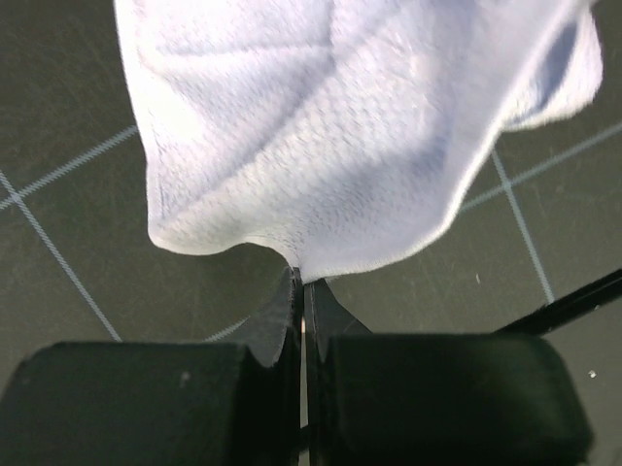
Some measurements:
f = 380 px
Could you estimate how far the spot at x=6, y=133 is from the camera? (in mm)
It's roughly 174mm from the lens.
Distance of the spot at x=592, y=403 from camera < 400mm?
Yes
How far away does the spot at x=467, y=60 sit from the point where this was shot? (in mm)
Depth: 159mm.
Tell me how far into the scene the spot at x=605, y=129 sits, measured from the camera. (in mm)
About 185mm from the camera.
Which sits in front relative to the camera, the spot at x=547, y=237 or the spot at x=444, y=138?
The nearer one is the spot at x=444, y=138.
